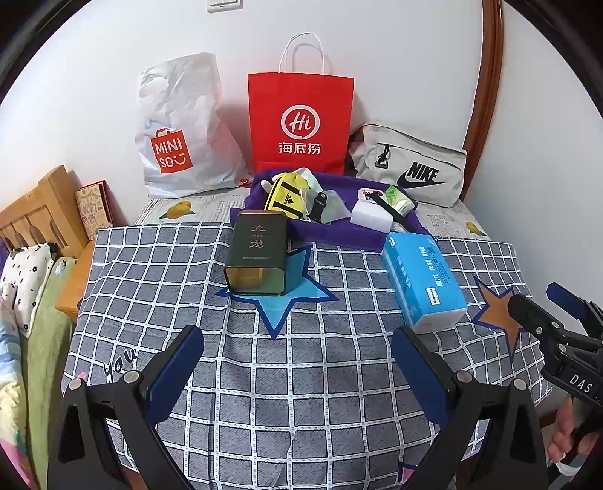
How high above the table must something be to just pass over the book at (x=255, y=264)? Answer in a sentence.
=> Measured up from the table, the highest point of the book at (x=255, y=264) is at 6.0 cm.
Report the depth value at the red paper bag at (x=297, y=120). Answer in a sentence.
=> The red paper bag at (x=297, y=120) lies at roughly 44.0 cm from the camera.
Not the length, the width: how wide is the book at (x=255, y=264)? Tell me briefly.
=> The estimated width of the book at (x=255, y=264) is 7.7 cm.
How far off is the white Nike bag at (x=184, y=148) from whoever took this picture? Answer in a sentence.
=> The camera is separated from the white Nike bag at (x=184, y=148) by 38.4 cm.
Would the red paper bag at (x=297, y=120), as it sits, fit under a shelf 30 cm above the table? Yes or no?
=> Yes.
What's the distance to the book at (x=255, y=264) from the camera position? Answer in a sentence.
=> In camera coordinates, the book at (x=255, y=264) has a depth of 28.5 cm.
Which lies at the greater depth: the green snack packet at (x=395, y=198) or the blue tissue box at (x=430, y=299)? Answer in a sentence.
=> From the camera's viewpoint, the farther of the green snack packet at (x=395, y=198) and the blue tissue box at (x=430, y=299) is the green snack packet.
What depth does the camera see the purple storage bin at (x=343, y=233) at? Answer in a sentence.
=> From the lens, the purple storage bin at (x=343, y=233) is about 38.1 cm away.
